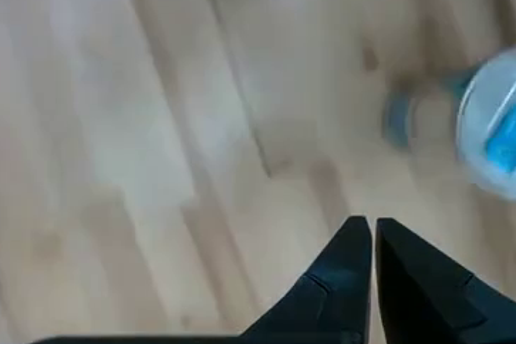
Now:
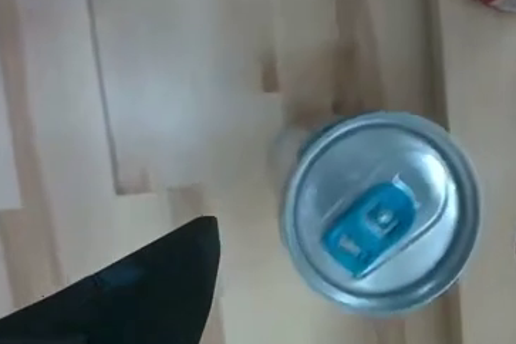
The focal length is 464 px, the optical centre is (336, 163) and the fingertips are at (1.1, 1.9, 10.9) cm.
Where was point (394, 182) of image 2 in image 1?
out of view
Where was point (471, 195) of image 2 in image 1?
out of view
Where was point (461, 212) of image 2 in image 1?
out of view
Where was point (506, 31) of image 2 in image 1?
out of view
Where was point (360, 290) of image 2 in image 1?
out of view
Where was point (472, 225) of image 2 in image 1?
out of view
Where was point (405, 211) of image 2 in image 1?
out of view
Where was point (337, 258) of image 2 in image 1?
[499, 160]
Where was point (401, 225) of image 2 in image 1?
out of view
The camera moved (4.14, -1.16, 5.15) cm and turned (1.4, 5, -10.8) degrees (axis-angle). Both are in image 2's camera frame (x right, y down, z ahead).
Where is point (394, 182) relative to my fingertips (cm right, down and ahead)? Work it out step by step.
In image 1: out of view, so can't triangulate
Estimated depth ≈ 11.9 cm
Right of the camera = (x − centre x) × depth / focal length = (394 − 336) × 11.9 / 464 = 1.5 cm
Down from the camera = (y − centre y) × depth / focal length = (182 − 163) × 11.9 / 464 = 0.5 cm
Offset = (right, down, depth) − fingertips = (1.5, 0.5, 11.9) − (1.1, 1.9, 10.9) = (0.4, -1.4, 1.0) cm
Would the fingertips close on that exact spot? maybe
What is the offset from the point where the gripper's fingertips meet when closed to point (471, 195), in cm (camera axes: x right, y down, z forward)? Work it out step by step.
In image 1: out of view, so can't triangulate
Estimated depth ≈ 12.2 cm
Right of the camera = (x − centre x) × depth / focal length = (471 − 336) × 12.2 / 464 = 3.5 cm
Down from the camera = (y − centre y) × depth / focal length = (195 − 163) × 12.2 / 464 = 0.8 cm
Offset = (right, down, depth) − fingertips = (3.5, 0.8, 12.2) − (1.1, 1.9, 10.9) = (2.4, -1.1, 1.3) cm
Would the fingertips close on that exact spot? no
